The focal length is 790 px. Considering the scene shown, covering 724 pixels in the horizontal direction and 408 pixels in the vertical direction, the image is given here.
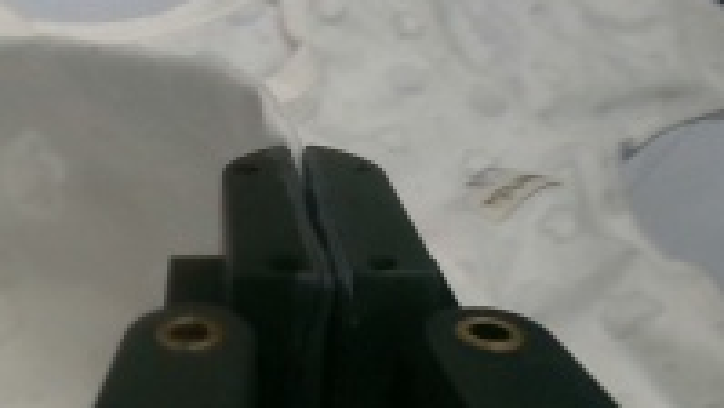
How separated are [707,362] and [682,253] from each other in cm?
6.3

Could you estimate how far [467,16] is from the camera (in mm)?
352

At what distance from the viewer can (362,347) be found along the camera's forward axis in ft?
0.285

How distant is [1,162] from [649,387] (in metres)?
0.208

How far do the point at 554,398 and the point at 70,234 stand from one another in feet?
0.427

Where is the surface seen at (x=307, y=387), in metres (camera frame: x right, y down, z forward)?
(-0.006, 0.021, 0.088)

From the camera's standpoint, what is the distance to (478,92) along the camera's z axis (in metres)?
0.321

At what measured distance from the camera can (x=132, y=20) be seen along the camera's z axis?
0.260 metres

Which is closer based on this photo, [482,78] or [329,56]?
[329,56]

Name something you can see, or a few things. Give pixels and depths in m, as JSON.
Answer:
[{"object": "sleeve", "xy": [16, 165], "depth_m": 0.174}]

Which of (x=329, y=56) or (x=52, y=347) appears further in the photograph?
(x=329, y=56)

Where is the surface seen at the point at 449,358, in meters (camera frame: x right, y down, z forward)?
(0.008, 0.015, 0.078)

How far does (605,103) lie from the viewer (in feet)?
1.160

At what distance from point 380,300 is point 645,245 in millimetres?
236

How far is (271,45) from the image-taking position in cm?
28.0

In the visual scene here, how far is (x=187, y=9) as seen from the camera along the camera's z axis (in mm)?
273

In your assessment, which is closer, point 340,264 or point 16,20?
point 340,264

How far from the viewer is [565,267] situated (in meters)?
0.261
